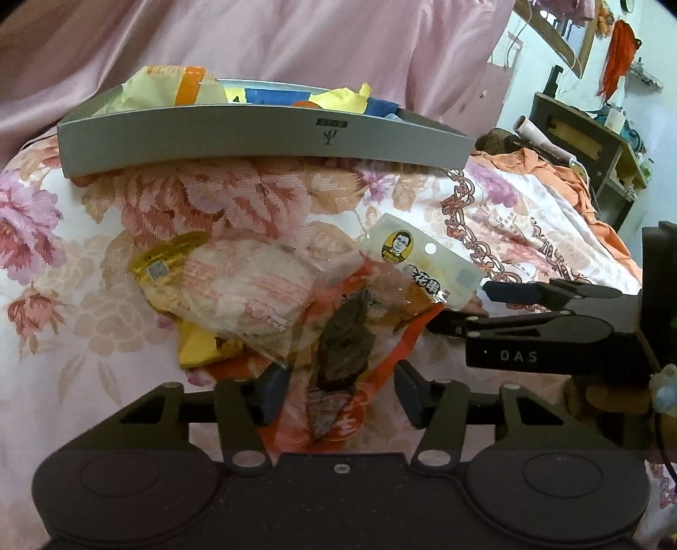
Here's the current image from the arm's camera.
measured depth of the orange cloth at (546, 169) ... 66.3 cm
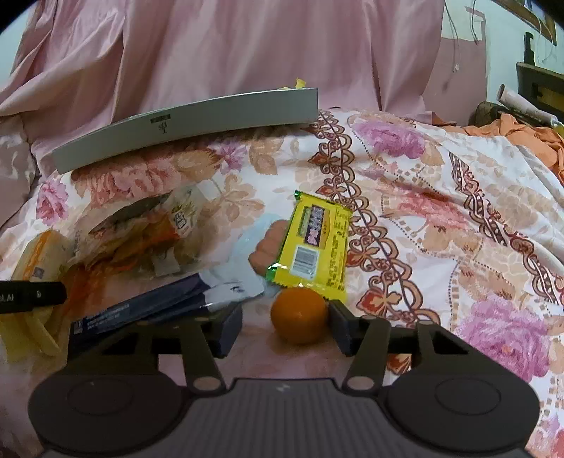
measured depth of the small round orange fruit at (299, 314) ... 12.6 cm
